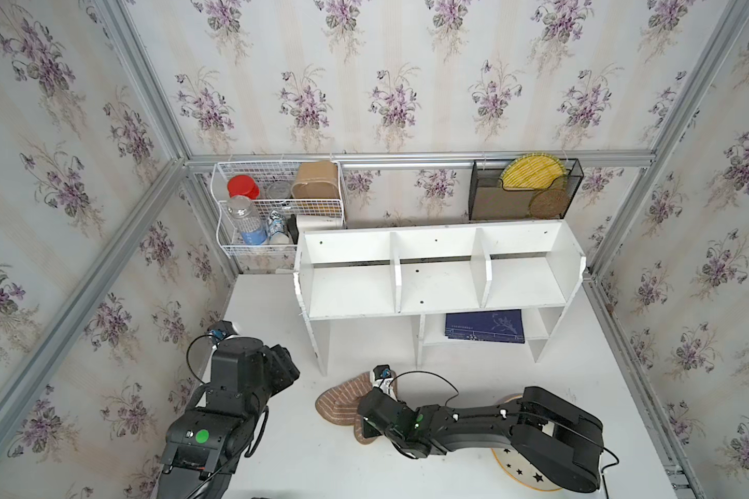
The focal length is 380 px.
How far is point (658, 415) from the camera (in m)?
0.97
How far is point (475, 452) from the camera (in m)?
0.86
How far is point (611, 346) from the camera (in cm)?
105.6
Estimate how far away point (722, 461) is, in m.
0.81
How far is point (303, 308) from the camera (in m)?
0.77
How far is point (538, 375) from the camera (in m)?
1.00
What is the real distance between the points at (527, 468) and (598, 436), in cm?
35.8
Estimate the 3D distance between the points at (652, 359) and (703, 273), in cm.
27.0
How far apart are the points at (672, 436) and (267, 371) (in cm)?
97.2
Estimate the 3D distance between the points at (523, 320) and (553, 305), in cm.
12.3
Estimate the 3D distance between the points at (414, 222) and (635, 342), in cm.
73.6
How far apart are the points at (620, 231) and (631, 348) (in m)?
0.35
